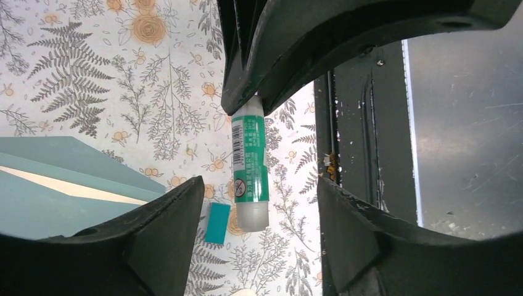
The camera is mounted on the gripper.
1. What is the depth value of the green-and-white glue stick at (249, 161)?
About 14.3 cm.
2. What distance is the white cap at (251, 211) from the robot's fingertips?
About 1.7 cm.
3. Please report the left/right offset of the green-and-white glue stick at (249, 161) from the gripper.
0.5 cm to the left.
